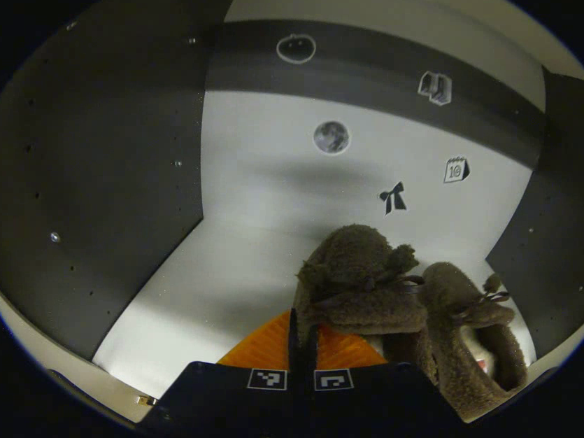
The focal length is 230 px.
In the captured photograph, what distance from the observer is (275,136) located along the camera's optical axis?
0.233 meters

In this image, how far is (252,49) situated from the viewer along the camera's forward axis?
172 millimetres

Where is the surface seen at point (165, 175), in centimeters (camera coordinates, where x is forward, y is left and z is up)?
(19.2, 12.5, 4.8)

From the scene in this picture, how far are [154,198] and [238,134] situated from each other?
0.123 metres

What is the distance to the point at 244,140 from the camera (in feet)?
0.788

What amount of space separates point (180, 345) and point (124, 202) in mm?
136

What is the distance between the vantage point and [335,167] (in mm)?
245

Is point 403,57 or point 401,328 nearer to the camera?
point 401,328

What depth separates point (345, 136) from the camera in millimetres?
222

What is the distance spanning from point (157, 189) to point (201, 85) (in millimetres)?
138

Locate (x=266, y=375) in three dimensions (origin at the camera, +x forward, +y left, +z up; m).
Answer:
(0.062, 0.010, -0.064)

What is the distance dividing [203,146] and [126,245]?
161 millimetres

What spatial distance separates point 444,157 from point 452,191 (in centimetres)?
5.4

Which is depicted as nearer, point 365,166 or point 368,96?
point 368,96

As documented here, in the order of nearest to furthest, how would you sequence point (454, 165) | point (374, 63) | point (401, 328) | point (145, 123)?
point (401, 328)
point (145, 123)
point (374, 63)
point (454, 165)

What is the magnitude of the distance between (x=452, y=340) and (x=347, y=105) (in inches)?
10.31

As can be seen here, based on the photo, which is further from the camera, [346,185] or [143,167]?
[346,185]

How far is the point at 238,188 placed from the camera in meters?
0.279

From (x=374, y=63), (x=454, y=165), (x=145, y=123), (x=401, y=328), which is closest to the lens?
(x=401, y=328)

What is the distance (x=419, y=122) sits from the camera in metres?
0.194

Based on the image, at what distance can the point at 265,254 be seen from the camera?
0.266 meters

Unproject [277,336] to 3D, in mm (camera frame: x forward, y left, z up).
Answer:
(103, 9, -71)

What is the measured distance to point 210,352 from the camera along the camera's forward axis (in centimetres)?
13.7
